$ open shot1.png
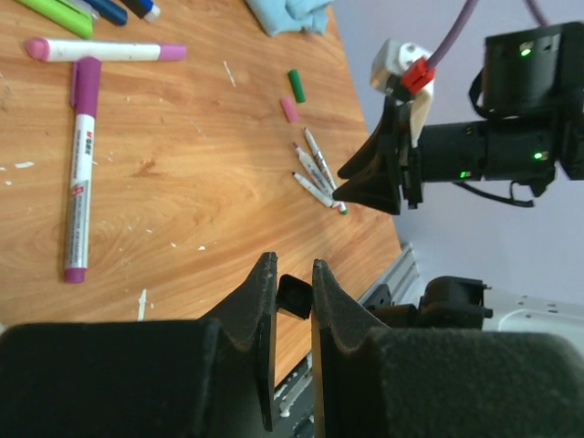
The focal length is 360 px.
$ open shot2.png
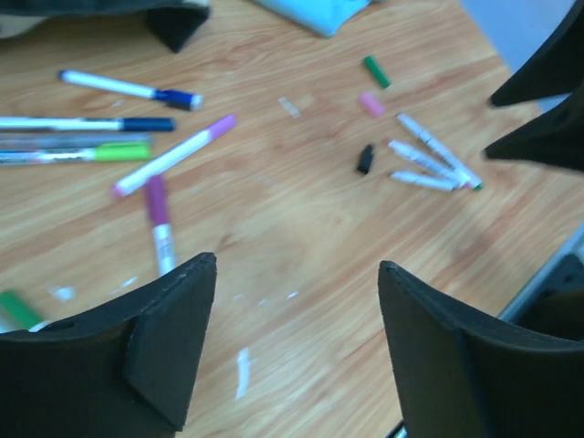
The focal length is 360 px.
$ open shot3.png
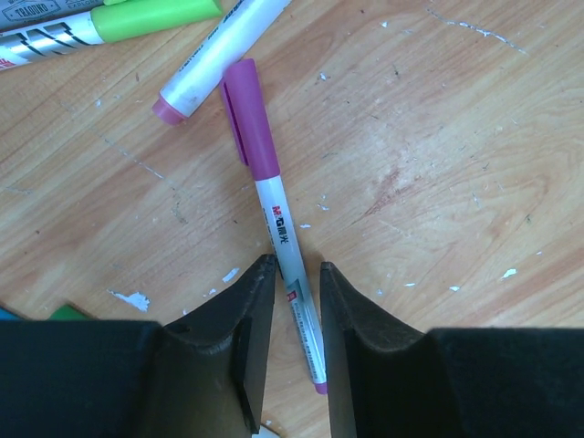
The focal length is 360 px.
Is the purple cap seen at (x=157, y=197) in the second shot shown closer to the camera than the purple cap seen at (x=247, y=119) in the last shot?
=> no
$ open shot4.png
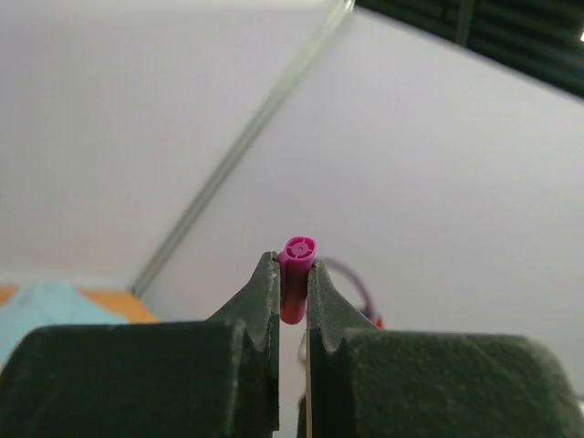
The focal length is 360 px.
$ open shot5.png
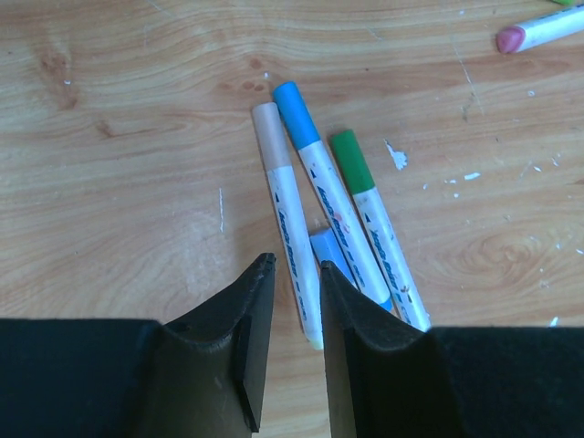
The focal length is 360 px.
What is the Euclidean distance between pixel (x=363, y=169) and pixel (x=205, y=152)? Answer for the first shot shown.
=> 0.157 m
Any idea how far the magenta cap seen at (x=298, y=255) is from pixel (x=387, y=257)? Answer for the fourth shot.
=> 0.662 m
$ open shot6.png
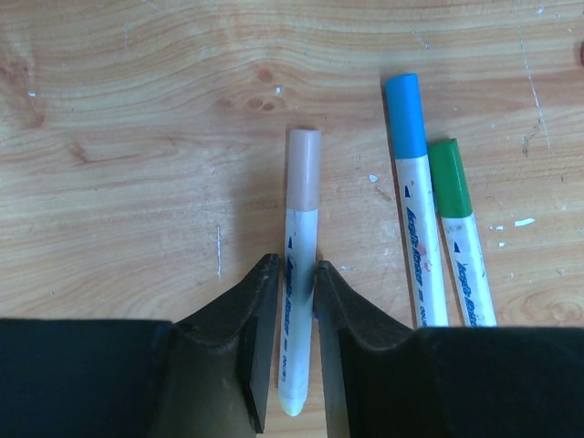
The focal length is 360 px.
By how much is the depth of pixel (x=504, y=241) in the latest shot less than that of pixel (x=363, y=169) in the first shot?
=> 0.207 m
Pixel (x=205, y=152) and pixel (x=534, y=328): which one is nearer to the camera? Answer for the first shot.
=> pixel (x=205, y=152)
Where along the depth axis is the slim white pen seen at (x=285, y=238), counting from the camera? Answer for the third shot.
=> 0.140 m
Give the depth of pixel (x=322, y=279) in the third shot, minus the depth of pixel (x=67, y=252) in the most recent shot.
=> -0.026 m
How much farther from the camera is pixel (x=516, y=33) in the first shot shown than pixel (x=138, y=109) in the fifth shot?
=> 0.100 m
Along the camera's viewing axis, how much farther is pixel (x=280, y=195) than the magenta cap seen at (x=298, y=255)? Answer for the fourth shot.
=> 0.733 m
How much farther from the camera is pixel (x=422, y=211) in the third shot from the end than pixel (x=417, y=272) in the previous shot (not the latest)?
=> 0.571 m
